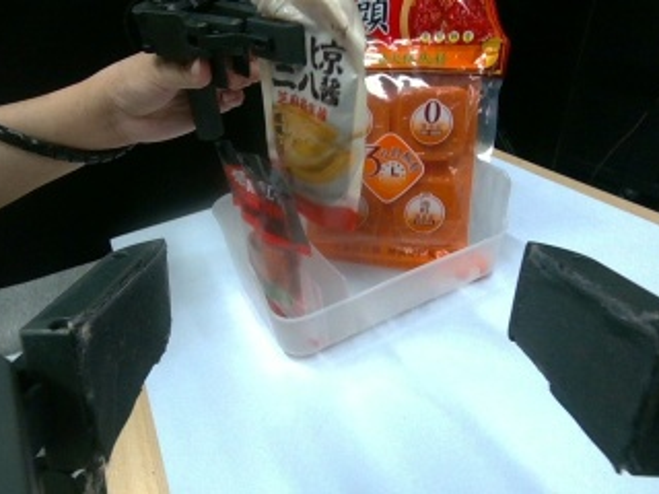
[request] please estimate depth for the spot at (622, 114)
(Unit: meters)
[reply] 1.379m
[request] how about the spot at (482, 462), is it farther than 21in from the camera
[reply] no
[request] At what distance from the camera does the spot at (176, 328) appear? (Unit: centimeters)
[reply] 39.9cm
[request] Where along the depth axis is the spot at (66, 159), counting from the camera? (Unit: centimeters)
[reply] 36.9cm
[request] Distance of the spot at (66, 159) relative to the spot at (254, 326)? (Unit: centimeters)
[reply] 21.8cm
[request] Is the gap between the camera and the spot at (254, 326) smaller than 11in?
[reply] no
